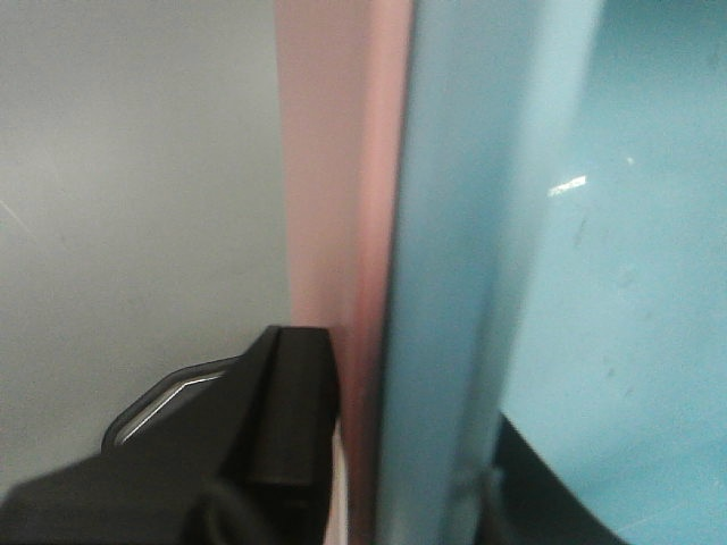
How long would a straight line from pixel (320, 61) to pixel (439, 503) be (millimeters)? 79 millimetres
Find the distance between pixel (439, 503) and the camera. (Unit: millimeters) 76 millimetres
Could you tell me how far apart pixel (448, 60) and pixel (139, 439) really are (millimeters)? 61 millimetres
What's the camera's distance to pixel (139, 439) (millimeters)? 74 millimetres
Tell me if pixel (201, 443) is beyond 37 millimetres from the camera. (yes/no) Yes
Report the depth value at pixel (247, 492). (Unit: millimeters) 76 millimetres
